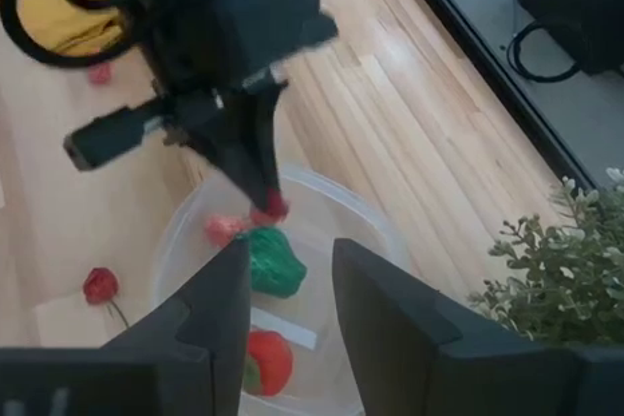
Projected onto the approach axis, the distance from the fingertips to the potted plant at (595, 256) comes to 0.11 meters.
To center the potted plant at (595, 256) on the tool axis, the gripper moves 0.17 meters right and 0.07 meters down.
